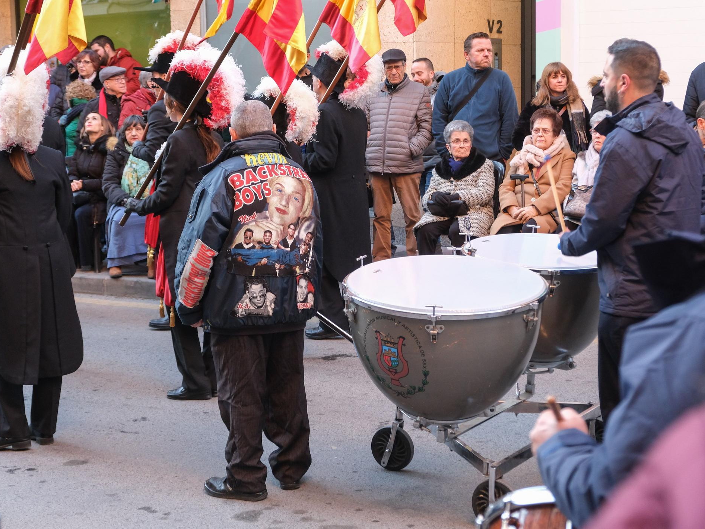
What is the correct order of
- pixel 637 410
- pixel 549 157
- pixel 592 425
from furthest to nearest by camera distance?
pixel 549 157 > pixel 592 425 > pixel 637 410

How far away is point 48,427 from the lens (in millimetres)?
5122

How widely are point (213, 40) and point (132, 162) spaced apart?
16.5ft

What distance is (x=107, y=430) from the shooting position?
537 cm

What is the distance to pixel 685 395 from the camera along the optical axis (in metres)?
1.29

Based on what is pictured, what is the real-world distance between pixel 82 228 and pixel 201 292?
6.27 m

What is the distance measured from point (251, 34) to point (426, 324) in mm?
2961

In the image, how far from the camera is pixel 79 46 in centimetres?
554

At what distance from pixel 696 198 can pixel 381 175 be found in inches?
209

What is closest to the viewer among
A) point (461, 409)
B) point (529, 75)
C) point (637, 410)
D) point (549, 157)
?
point (637, 410)

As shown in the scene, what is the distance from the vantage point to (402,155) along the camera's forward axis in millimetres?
8915

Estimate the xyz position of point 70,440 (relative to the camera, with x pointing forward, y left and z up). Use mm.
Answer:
(5192, 1687, -1054)

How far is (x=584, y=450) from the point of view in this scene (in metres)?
1.71

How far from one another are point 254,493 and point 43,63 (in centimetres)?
271

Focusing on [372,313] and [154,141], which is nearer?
[372,313]

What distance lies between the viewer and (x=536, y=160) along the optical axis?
23.5 feet

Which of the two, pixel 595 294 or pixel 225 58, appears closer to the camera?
pixel 595 294

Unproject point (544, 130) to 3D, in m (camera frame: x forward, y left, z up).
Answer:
(7.19, -1.59, 1.11)

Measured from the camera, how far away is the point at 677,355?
1336 millimetres

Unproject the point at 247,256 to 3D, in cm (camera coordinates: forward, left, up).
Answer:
(410, 50, 4)

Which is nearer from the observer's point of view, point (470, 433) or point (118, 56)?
point (470, 433)

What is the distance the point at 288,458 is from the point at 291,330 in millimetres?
671

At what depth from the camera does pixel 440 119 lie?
9.26 m
